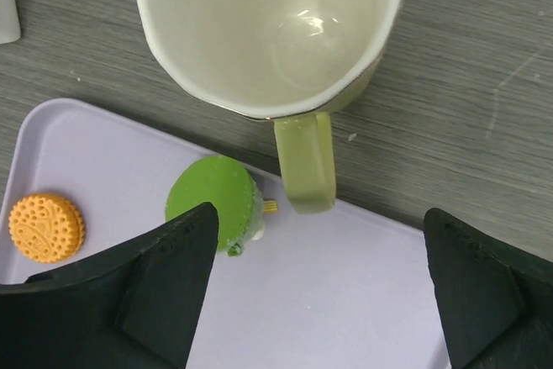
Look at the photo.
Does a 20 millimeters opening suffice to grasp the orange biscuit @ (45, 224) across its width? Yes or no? No
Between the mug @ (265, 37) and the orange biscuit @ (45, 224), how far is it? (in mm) About 189 millimeters.
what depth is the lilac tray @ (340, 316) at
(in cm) It's roughly 23.2 centimeters from the lens.
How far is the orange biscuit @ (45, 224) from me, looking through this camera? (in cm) Depth: 23.7 centimeters.
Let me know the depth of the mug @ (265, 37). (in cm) 20.7 centimeters, roughly.
